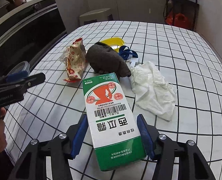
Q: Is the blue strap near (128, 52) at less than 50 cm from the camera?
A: Yes
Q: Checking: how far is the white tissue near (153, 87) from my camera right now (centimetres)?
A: The camera is 15.4 cm from the white tissue near (153, 87).
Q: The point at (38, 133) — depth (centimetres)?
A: 15.0 cm from the camera.
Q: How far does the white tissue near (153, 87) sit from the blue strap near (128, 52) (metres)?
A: Around 0.112 m.
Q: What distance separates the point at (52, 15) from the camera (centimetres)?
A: The camera is 54.8 cm from the point at (52, 15).
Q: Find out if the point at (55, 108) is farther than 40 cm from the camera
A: No
